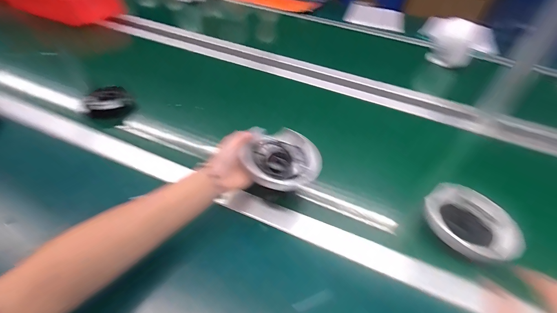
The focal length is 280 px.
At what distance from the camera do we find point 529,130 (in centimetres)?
62.2

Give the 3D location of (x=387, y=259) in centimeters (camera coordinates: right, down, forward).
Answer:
(16.6, 15.7, 42.2)

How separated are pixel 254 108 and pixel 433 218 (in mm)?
750

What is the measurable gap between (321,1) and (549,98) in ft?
3.506

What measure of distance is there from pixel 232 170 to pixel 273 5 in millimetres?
1253

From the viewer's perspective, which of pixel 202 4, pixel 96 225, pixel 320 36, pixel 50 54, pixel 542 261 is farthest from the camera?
pixel 320 36

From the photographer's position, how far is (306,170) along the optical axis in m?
0.418

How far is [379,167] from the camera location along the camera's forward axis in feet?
3.464

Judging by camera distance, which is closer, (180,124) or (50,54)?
(50,54)

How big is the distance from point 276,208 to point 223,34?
126.2 centimetres

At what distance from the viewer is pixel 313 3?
4.810ft

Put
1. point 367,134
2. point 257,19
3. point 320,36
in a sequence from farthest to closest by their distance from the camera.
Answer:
point 320,36, point 257,19, point 367,134

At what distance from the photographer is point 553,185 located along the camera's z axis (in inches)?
23.54

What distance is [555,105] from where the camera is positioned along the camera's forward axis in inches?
38.05

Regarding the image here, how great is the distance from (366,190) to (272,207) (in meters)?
0.739

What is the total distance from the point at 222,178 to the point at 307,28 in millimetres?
1423

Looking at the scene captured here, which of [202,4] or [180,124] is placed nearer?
[180,124]

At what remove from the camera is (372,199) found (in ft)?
3.561

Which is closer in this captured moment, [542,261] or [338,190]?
[542,261]

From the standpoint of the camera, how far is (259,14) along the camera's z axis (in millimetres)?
1395

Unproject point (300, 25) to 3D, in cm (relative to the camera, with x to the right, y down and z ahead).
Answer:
(12.4, -73.1, 153.4)

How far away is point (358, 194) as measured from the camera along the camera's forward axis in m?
1.120

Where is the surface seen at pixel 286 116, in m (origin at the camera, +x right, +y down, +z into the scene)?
(0.029, -0.155, 1.079)
